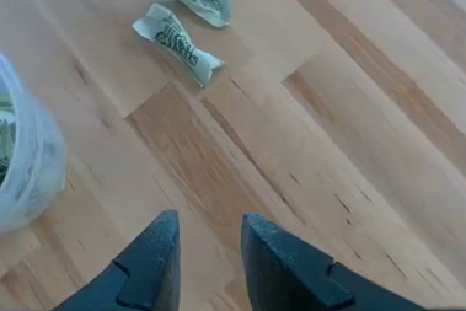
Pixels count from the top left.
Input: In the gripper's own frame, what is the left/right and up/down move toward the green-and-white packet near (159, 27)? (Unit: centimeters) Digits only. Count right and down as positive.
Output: -2.3, -4.5
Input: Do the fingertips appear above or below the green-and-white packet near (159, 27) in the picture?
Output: below
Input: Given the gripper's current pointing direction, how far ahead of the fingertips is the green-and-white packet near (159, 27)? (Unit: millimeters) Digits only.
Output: 173
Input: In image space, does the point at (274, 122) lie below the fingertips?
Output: no
